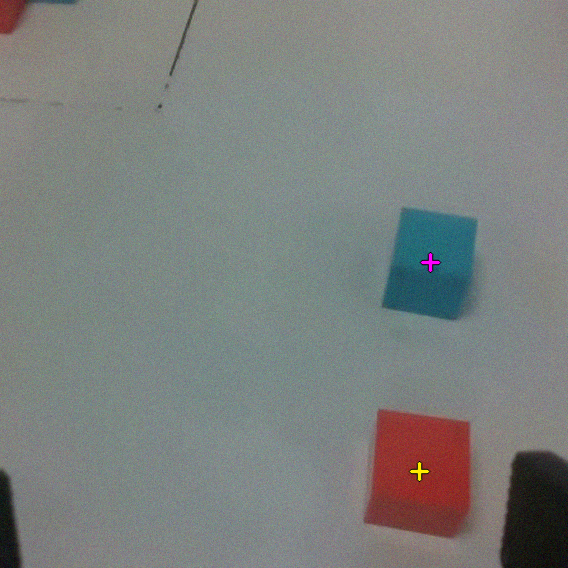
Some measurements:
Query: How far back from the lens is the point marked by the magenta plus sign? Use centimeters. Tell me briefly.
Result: I'd say 38.3cm.
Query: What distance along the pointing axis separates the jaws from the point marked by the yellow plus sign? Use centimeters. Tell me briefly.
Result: 17.1cm or so.
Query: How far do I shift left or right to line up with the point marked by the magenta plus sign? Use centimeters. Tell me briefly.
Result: Something like 10.6cm right.
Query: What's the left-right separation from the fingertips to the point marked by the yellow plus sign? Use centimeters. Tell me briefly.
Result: 8.3cm right, roughly.
